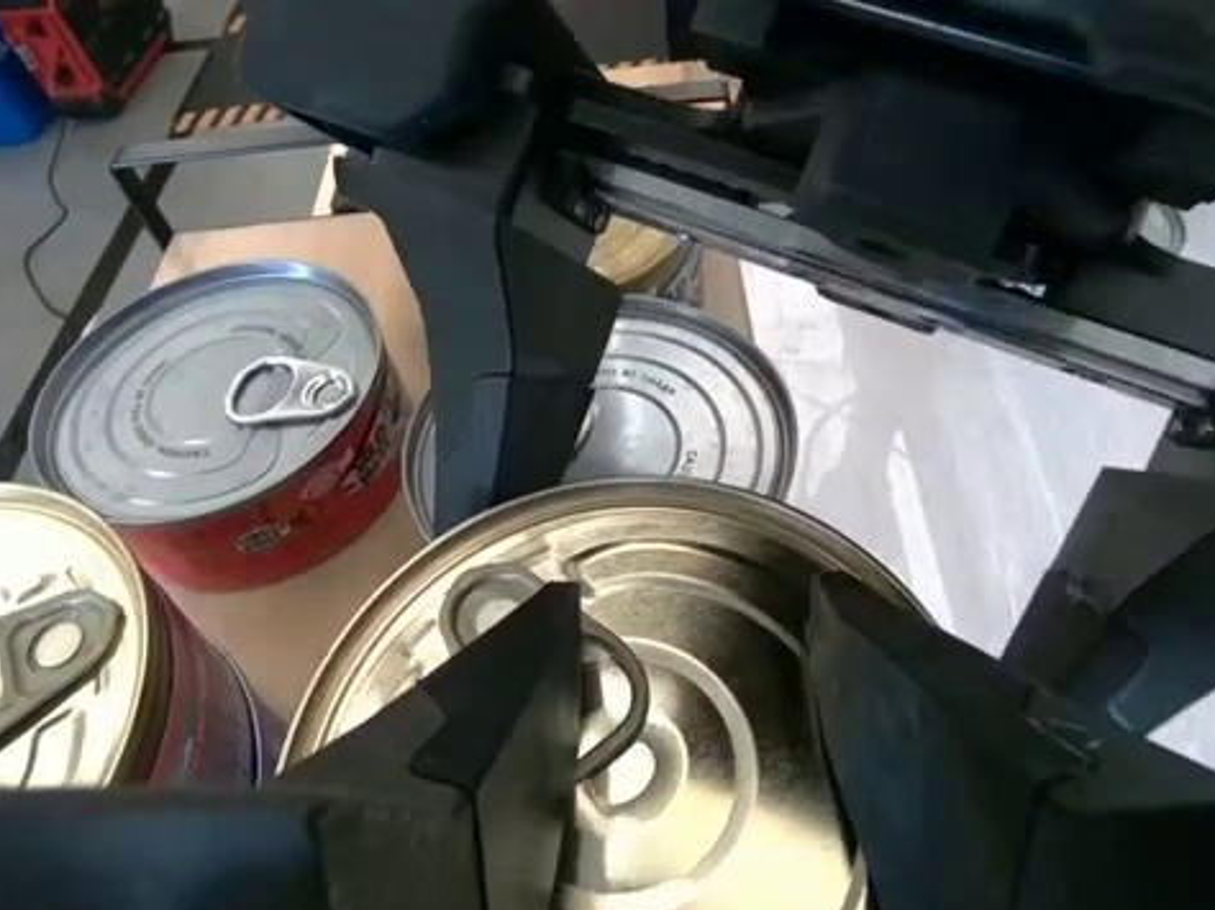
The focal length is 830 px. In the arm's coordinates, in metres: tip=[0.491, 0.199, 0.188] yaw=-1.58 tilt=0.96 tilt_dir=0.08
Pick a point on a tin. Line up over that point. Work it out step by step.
Tin: pixel (708, 842)
Where the gripper would land: (700, 622)
Error right in the picture ≈ 0.000 m
Error up in the picture ≈ -0.027 m
Picture right, in the arm's axes = (cos(yaw), sin(yaw)) = (cos(-1.58), sin(-1.58)) = (-0.009, -1.000)
Picture up, in the arm's axes = (-sin(yaw), cos(yaw)) = (1.000, -0.009)
Move = error right × picture right + error up × picture up = 0.000 × (-0.009, -1.000) + (-0.027) × (1.000, -0.009) = (-0.027, 0.000) m
Goal = tip + move = (0.491, 0.199) + (-0.027, 0.000) = (0.464, 0.199) m
Length of the move = √((-0.027)² + 0.000²) = 0.027 m
Already lined up (within 0.02 m)? 0.027 ≥ 0.02, so no
